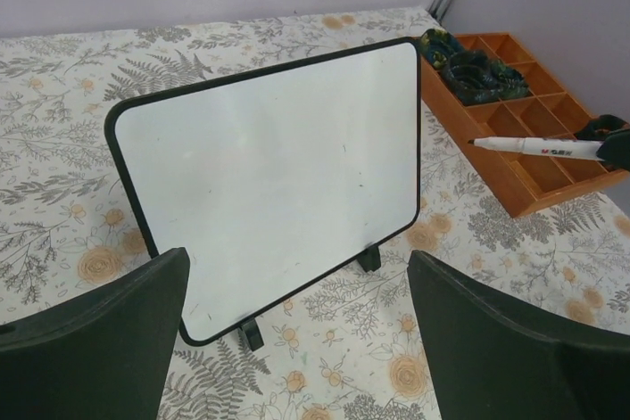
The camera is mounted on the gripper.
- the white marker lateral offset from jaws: Right by 152 millimeters.
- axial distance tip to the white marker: 86 millimeters.
